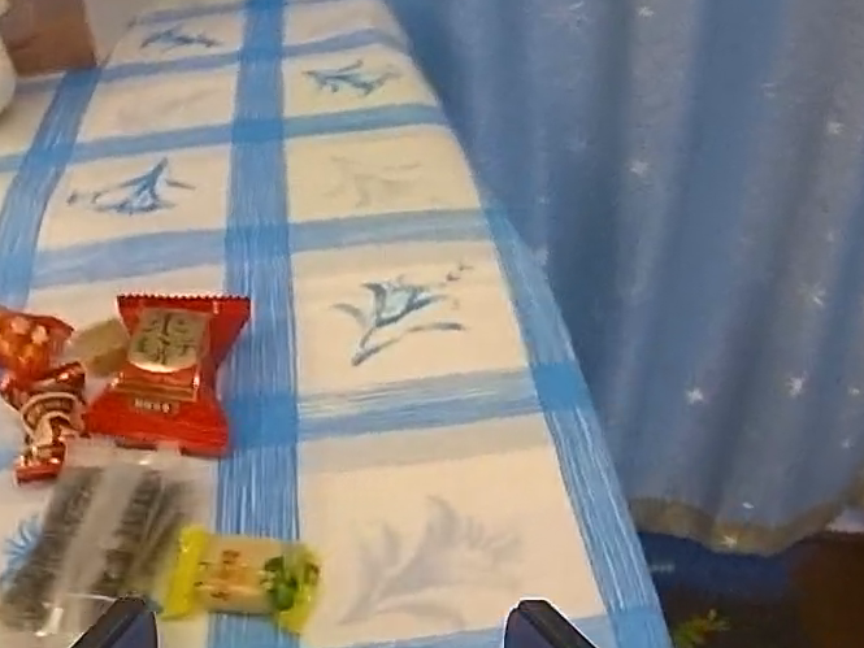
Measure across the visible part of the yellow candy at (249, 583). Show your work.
Physical size ≈ 4.9 cm
Edge pixels: (162, 569), (316, 594)
Size in pixels = √((316 - 162)² + (594 - 569)²) = 156 px
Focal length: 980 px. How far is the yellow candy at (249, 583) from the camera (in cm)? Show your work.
Depth = focal length · physical size / size in pixels = 980 · 4.9 / 156 = 30.8 cm
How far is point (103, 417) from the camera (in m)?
0.340
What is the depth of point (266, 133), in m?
0.515
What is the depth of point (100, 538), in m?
0.290
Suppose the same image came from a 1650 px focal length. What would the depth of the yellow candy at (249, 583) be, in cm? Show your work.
Depth = focal length · physical size / size in pixels = 1650 · 4.9 / 156 = 51.8 cm
